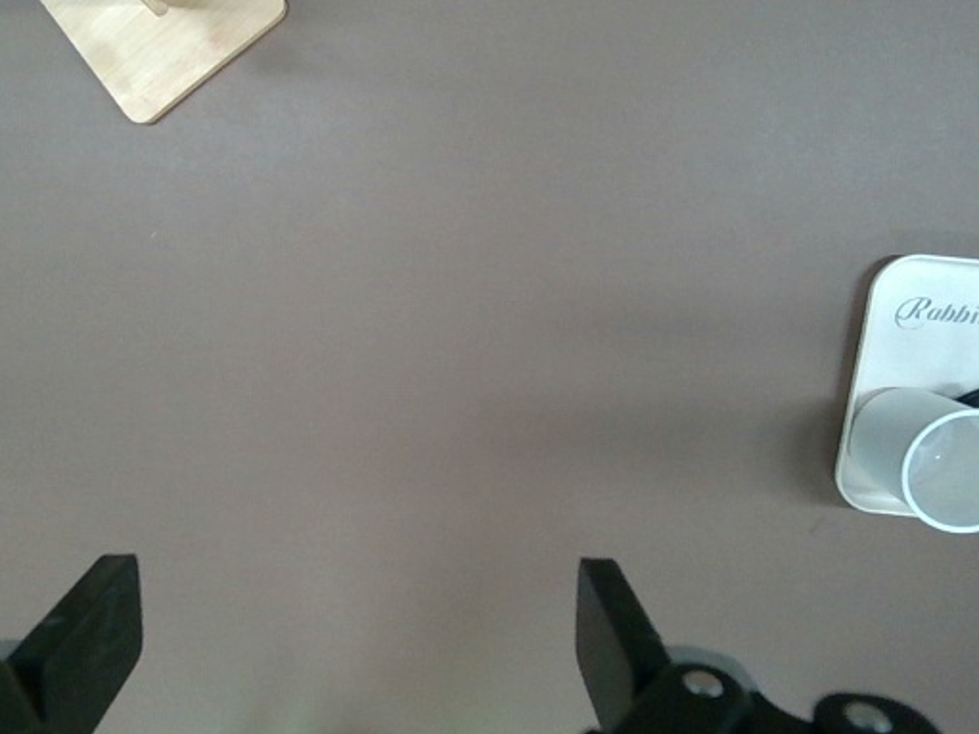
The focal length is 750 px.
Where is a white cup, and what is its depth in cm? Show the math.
Location: (955, 458)
Endpoints: (930, 391), (930, 524)
Apparent size = 524 − 391 = 133 px
Actual size ≈ 10.1 cm
Distance = focal length × actual size ÷ apparent size = 750 × 10.1 ÷ 133 = 57.0 cm
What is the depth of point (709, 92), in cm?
59.3
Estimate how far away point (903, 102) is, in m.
0.586
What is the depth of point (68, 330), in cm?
65.1
